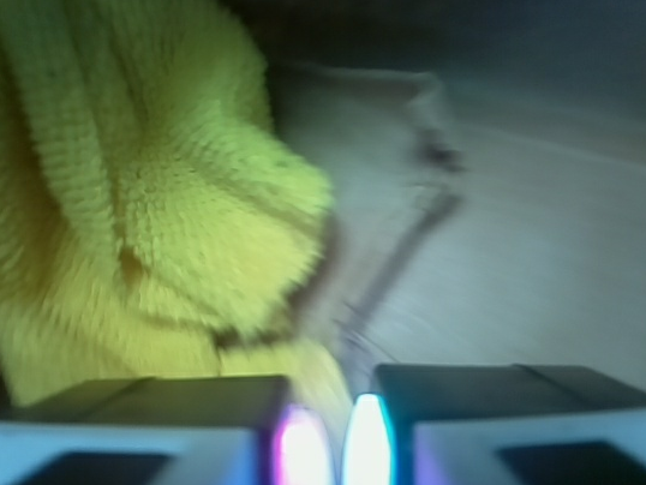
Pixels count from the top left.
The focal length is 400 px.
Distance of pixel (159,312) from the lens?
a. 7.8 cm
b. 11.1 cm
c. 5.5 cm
a.
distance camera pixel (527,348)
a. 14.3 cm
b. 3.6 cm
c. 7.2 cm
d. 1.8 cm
c.
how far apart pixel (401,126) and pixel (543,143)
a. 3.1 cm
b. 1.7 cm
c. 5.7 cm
a.
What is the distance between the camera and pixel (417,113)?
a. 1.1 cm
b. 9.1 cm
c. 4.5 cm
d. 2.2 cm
b.
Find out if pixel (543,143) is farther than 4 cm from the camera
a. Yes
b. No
a.
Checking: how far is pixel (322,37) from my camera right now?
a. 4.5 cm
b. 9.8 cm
b.
